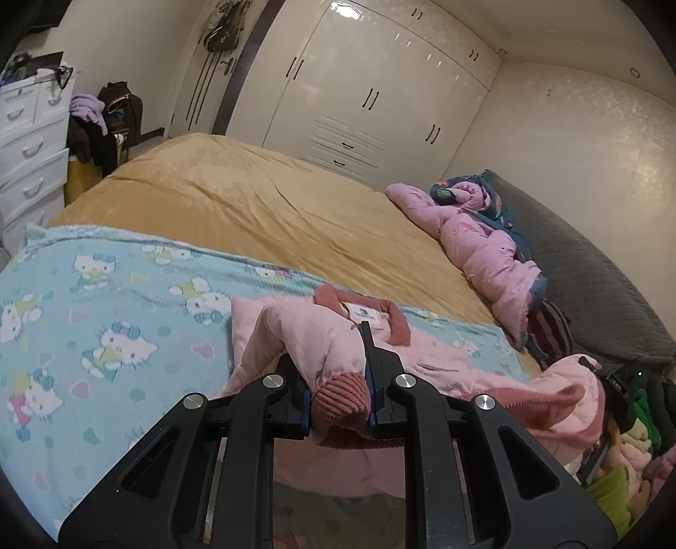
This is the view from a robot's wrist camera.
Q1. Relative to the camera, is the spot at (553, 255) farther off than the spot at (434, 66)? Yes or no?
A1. no

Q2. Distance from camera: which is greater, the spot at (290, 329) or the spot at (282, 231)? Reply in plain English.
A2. The spot at (282, 231), by depth.

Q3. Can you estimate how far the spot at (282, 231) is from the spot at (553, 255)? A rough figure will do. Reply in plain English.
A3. I get 162 cm.

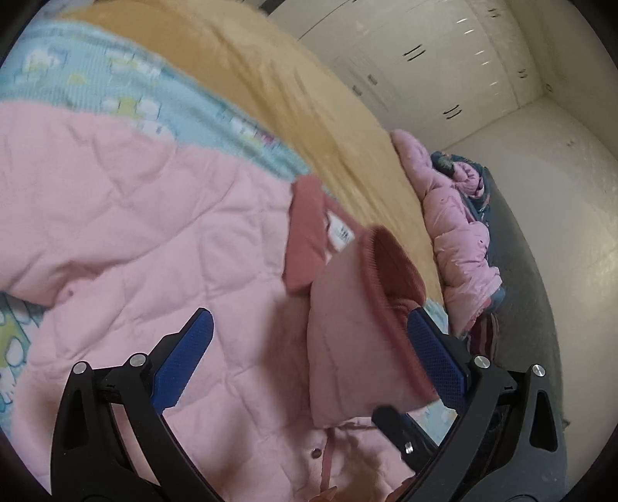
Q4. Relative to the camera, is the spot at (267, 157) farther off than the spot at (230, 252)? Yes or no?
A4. yes

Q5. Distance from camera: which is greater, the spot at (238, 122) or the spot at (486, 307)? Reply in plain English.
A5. The spot at (486, 307), by depth.

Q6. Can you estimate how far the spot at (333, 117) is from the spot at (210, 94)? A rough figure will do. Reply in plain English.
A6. I get 49 cm.

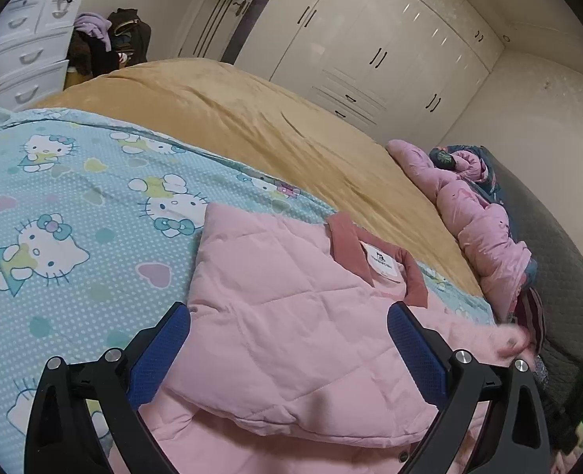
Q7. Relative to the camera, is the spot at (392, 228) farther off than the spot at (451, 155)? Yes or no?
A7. no

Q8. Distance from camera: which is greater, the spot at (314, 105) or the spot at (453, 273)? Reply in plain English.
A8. The spot at (314, 105), by depth.

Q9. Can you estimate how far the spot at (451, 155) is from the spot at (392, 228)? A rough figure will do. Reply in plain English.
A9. I get 105 cm.

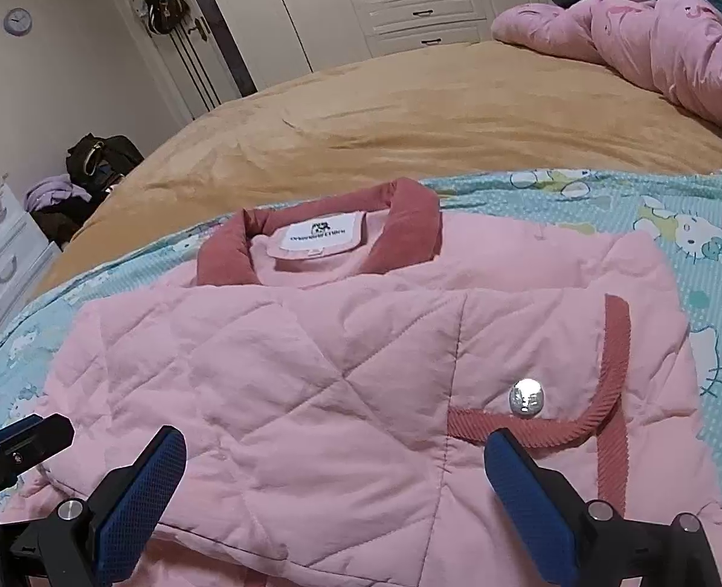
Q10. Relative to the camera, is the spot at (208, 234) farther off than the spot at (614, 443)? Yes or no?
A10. yes

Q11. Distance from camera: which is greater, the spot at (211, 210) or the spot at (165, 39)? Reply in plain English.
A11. The spot at (165, 39), by depth.

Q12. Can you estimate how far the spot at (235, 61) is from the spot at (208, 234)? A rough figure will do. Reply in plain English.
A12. I get 236 cm.

